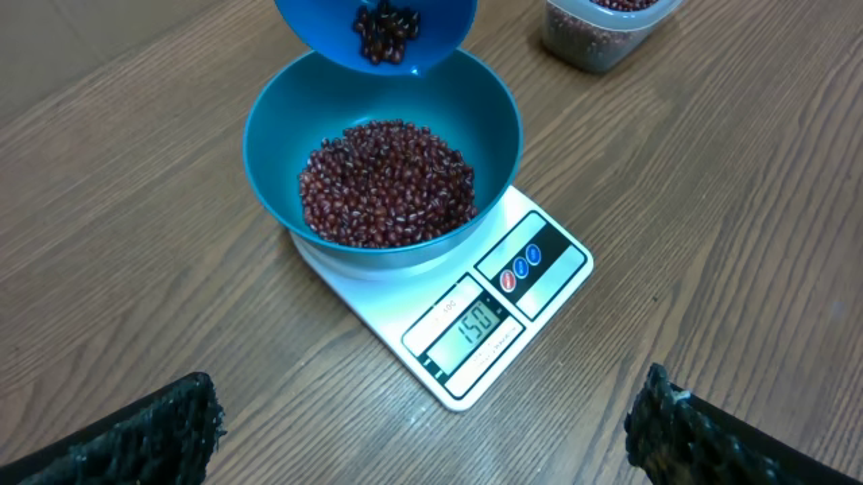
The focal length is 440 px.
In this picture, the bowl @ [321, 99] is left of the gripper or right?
Left
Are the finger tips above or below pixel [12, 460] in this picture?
Above
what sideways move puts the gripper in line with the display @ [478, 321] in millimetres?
Right by 30 millimeters
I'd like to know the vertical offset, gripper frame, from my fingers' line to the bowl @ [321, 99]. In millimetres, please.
Up by 27 millimeters
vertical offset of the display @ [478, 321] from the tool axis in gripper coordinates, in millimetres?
Down by 106 millimeters
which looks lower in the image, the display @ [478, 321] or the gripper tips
The gripper tips
